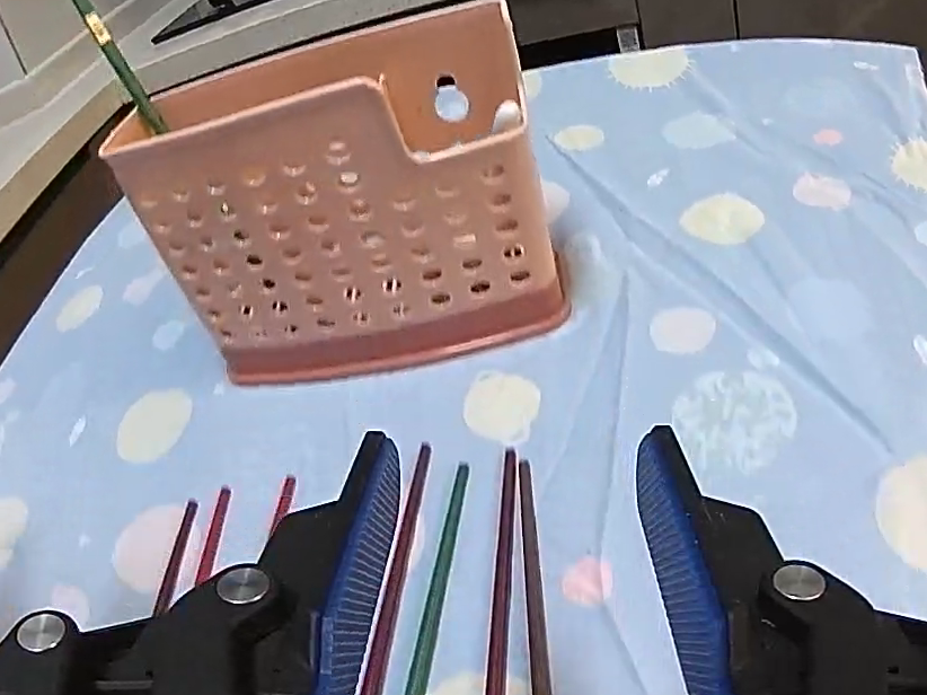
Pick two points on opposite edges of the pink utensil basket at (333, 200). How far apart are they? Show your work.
Physical size ≈ 16.0 cm
Opposite edges: (296, 49), (373, 370)
Size in pixels = sqrt((373 - 296)^2 + (370 - 49)^2) = 330 px
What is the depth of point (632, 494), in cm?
25.5
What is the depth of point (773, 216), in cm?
36.5
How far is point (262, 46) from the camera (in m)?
0.782
